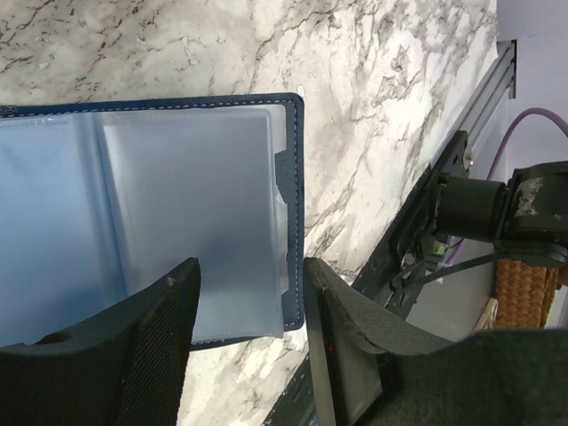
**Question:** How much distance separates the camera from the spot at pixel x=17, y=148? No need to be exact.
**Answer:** 10 centimeters

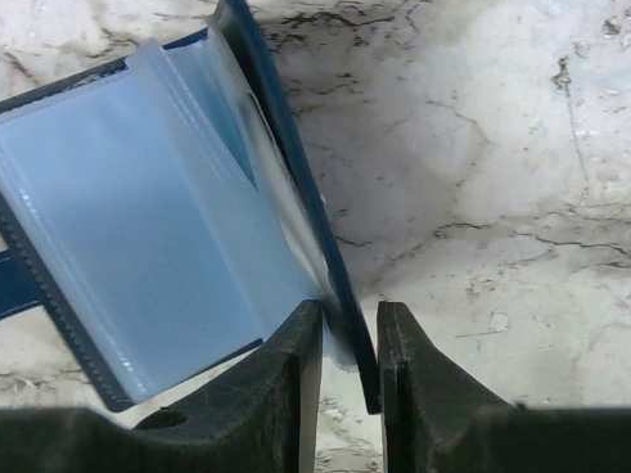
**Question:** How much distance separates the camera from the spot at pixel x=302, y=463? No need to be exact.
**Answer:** 10 centimeters

